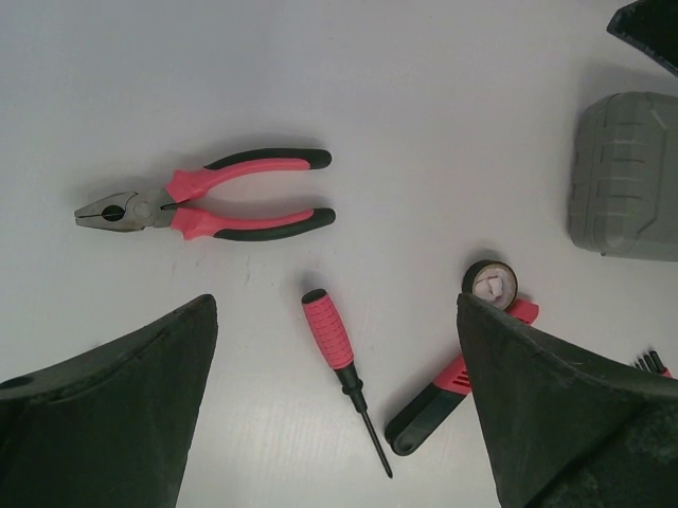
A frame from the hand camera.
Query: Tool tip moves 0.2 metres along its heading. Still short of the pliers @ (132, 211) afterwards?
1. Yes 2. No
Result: 2
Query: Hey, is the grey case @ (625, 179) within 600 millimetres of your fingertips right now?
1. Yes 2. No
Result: 1
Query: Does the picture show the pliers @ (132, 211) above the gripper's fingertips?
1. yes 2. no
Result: 1
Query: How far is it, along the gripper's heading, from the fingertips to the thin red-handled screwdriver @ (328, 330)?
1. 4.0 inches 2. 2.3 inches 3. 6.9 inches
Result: 2
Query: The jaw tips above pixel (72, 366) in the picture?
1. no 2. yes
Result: 2
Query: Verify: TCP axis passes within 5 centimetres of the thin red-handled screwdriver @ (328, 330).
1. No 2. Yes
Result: 1
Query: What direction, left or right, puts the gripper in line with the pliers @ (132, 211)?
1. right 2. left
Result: 2
